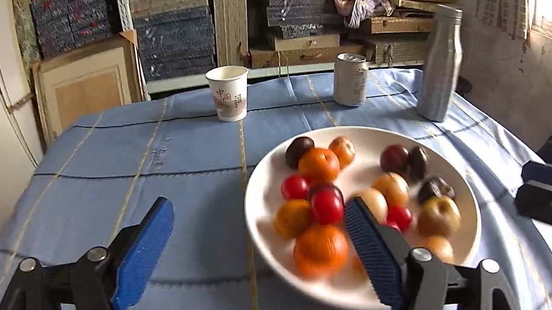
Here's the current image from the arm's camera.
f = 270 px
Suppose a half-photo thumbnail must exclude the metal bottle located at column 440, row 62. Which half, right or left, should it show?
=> Left
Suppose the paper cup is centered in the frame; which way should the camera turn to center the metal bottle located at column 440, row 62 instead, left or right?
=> Right
